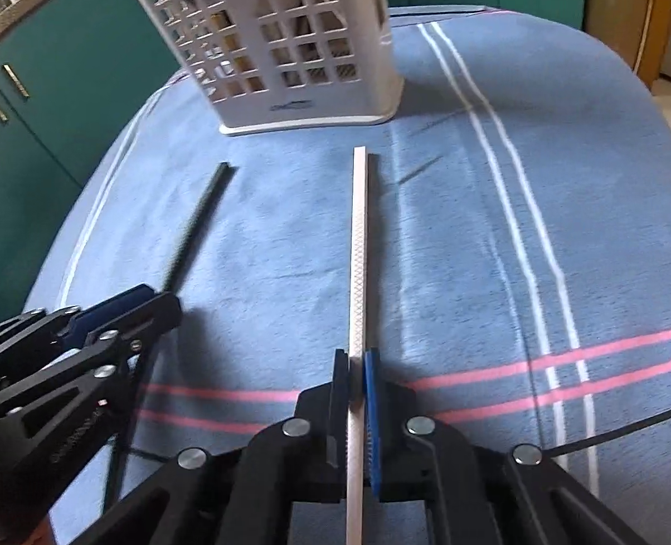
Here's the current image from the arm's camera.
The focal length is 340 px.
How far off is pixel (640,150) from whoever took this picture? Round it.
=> approx. 14 centimetres
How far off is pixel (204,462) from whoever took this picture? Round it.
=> approx. 6 centimetres
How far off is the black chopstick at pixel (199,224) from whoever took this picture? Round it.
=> approx. 20 centimetres
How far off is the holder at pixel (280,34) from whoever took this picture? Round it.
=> approx. 16 centimetres
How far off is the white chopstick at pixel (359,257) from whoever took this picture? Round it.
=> approx. 15 centimetres
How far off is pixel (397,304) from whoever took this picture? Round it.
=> approx. 14 centimetres
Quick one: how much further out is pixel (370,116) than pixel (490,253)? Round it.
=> approx. 6 centimetres
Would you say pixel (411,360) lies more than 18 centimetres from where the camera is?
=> no
